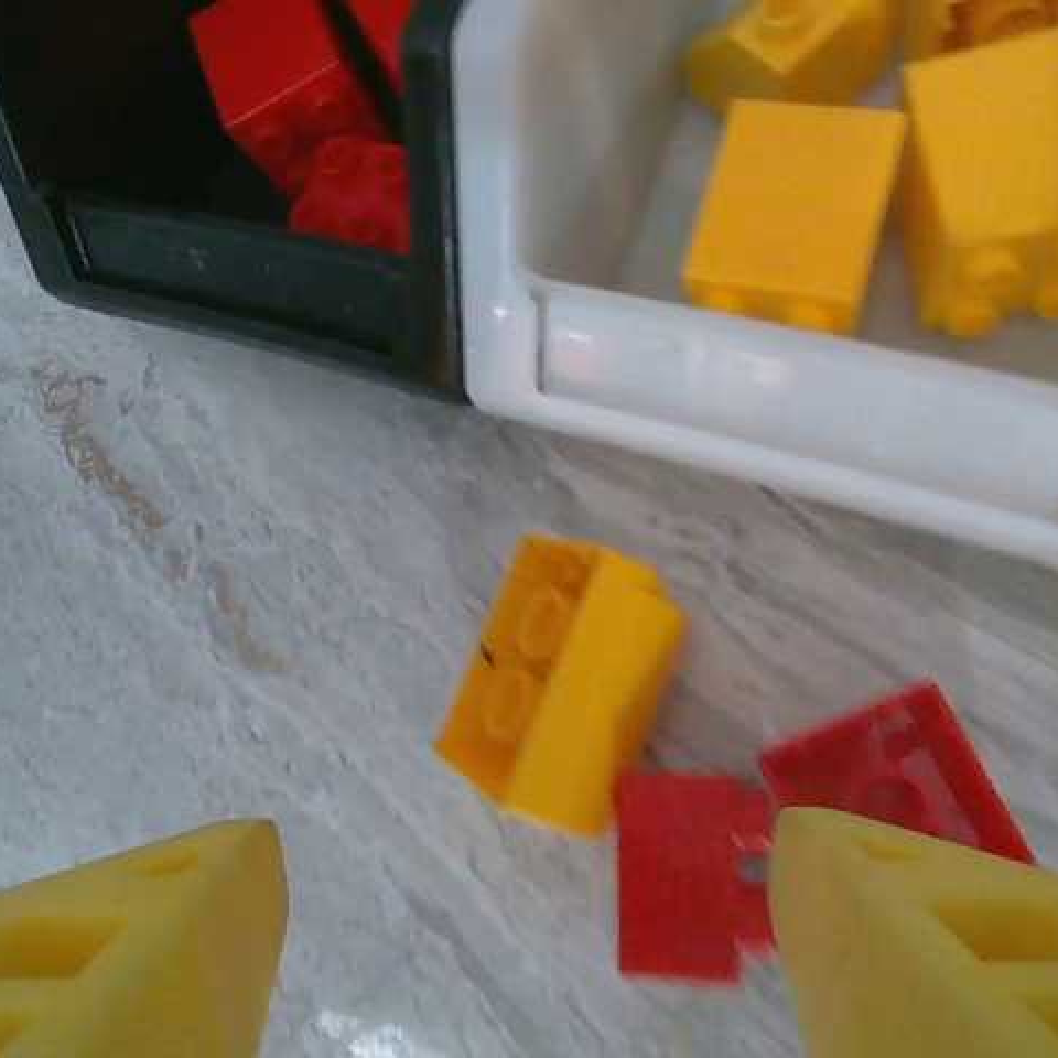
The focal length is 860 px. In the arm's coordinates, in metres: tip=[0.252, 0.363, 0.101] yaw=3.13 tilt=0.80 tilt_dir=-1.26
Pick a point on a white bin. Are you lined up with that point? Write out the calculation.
White bin: at (803, 406)
Where the gripper would land if lowered vertically: (625, 835)
Error right in the image ≈ 0.035 m
Error up in the image ≈ 0.066 m
Image right, in the arm's axes = (cos(yaw), sin(yaw)) = (cos(3.13), sin(3.13)) = (-1.000, 0.012)
Image up, in the arm's axes = (-sin(yaw), cos(yaw)) = (-0.012, -1.000)
Move = error right × image right + error up × image up = 0.035 × (-1.000, 0.012) + 0.066 × (-0.012, -1.000) = (-0.036, -0.066) m
Target = tip + move = (0.252, 0.363) + (-0.036, -0.066) = (0.216, 0.297) m
Distance to move = √((-0.036)² + (-0.066)²) = 0.075 m
Lined up (within 0.02 m)? 0.075 ≥ 0.02, so no
